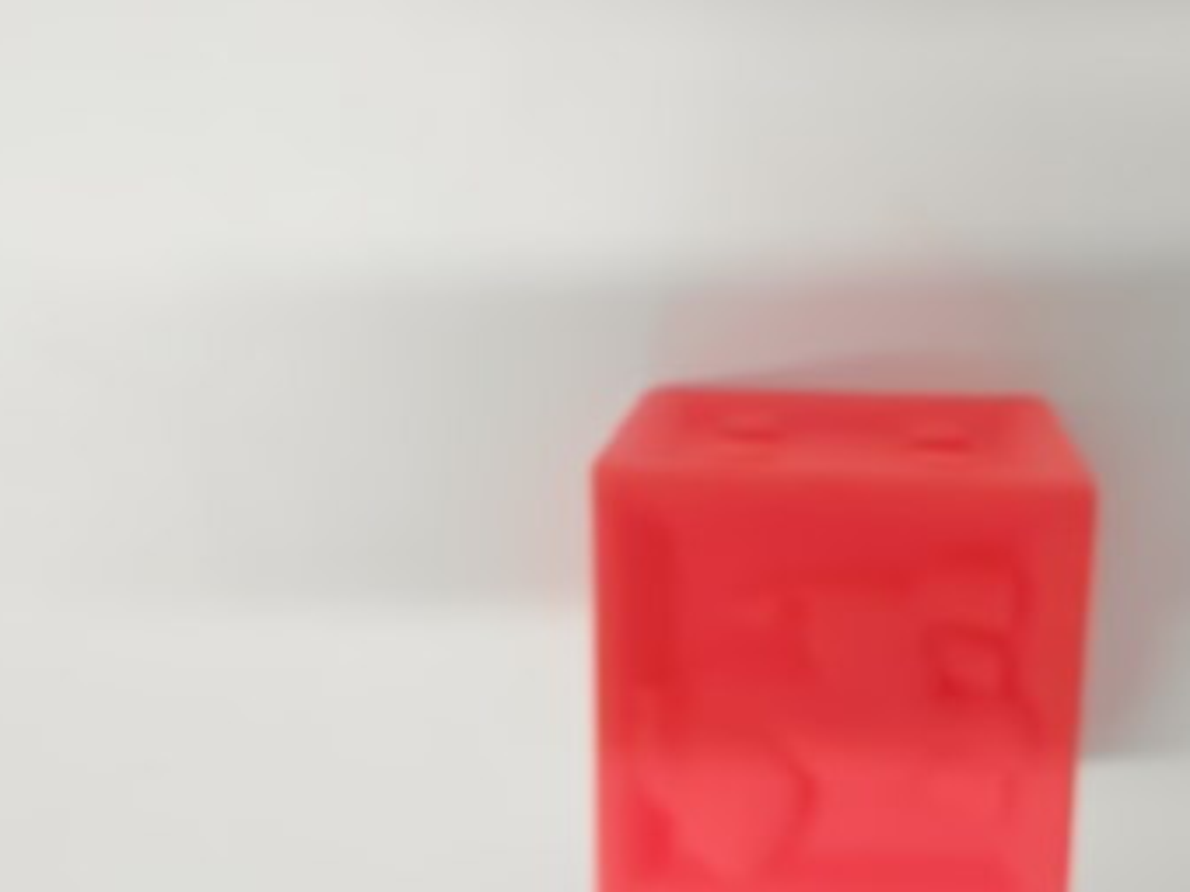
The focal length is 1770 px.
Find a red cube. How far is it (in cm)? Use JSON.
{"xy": [841, 578], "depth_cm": 19.1}
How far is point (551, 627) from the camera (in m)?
0.246
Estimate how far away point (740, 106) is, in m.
0.225
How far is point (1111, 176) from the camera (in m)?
0.227
